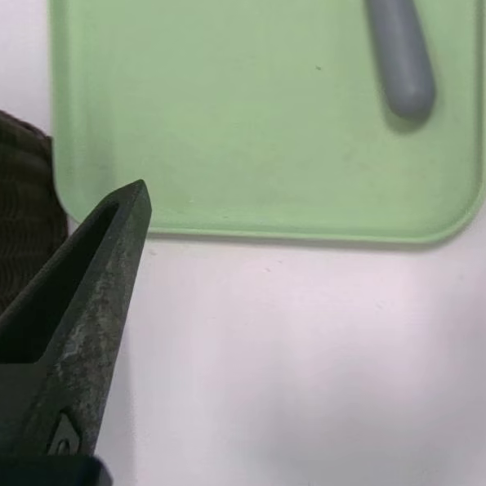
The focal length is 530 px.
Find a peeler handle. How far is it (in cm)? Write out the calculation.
Pixel: (398, 43)
Endpoints: (371, 33), (419, 22)
Size in pixels = sqrt((419 - 371)^2 + (33 - 22)^2) = 49 px
Physical size ≈ 2.2 cm
Distance from the camera = focal length * physical size / size in pixels = 530 * 2.2 / 49 = 23.8 cm
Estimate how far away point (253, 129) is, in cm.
29.6
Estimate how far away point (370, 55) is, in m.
0.266
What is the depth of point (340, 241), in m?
0.283
